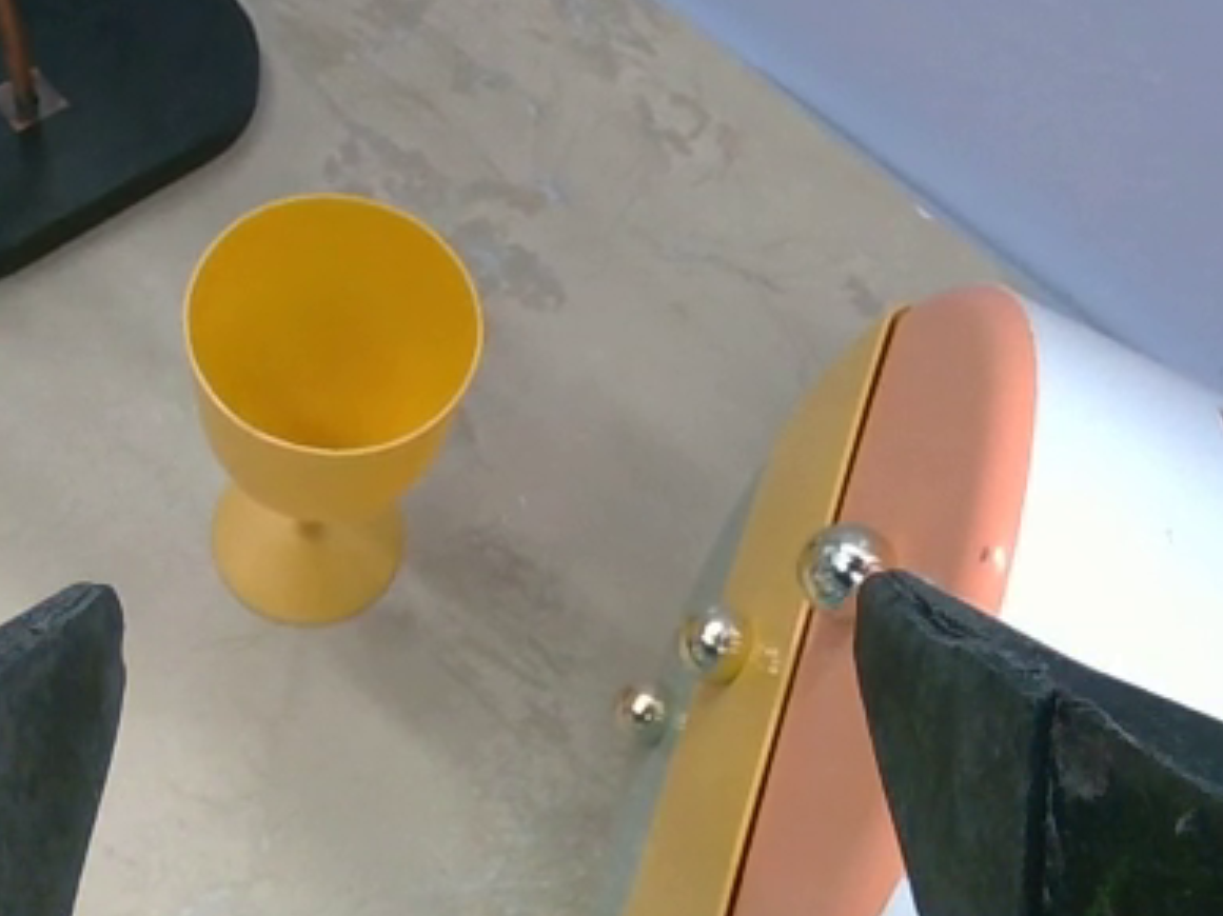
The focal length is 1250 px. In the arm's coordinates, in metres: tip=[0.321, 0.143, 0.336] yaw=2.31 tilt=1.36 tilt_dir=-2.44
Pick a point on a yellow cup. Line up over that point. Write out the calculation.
Yellow cup: pixel (333, 399)
Where the gripper would land: (314, 910)
Offset right in the picture ≈ -0.007 m
Offset up in the picture ≈ 0.155 m
Picture right, in the arm's axes = (cos(yaw), sin(yaw)) = (cos(2.31), sin(2.31)) = (-0.674, 0.739)
Picture up, in the arm's axes = (-sin(yaw), cos(yaw)) = (-0.739, -0.674)
Move = offset right · picture right + offset up · picture up = -0.007 · (-0.674, 0.739) + 0.155 · (-0.739, -0.674) = (-0.110, -0.110) m
New position = tip + move = (0.321, 0.143) + (-0.110, -0.110) = (0.211, 0.033) m
Distance to move = √((-0.110)² + (-0.110)²) = 0.156 m
Lined up before moving (within 0.02 m)? 0.156 ≥ 0.02, so no
